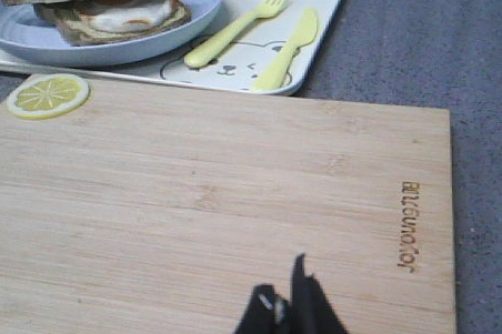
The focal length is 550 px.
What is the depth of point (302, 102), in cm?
39.8
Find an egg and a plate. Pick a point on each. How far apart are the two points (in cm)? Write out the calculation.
Egg: at (139, 10), depth ~ 46.8 cm
Plate: at (16, 29), depth ~ 51.0 cm
Offset in the image plane ~ 12.4 cm
Depth offset = 51.0 - 46.8 = 4.2 cm
Total distance = sqrt(offset in the image plane**2 + depth offset**2) = sqrt(12.4**2 + 4.2**2) = 13.1 cm
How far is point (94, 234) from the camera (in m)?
0.30
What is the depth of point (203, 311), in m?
0.26
